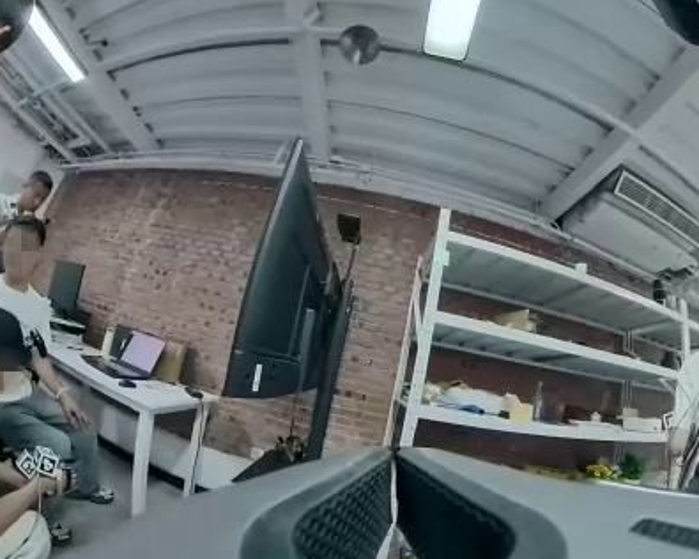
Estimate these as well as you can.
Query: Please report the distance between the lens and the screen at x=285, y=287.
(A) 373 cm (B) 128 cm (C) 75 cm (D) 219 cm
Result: C
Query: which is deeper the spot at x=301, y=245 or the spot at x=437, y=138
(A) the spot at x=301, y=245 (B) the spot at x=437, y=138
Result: B
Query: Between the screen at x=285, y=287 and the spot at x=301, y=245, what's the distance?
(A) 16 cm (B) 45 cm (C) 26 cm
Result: A
